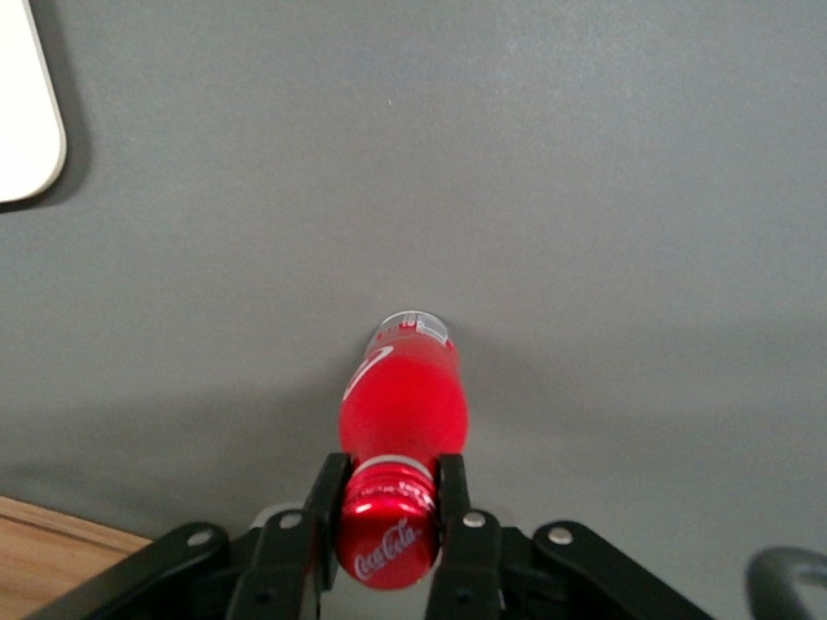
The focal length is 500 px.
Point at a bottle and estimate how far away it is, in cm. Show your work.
Pixel: (403, 416)
Endpoints: (343, 448), (459, 452)
Apparent span = sqrt((459 - 343)**2 + (452 - 448)**2) = 116 px
True span ~ 3.8 cm
Depth = focal length * true span / apparent span = 500 * 3.8 / 116 = 16.4 cm
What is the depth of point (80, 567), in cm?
28.6
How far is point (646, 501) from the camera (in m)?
0.328
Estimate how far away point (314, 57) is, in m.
0.273
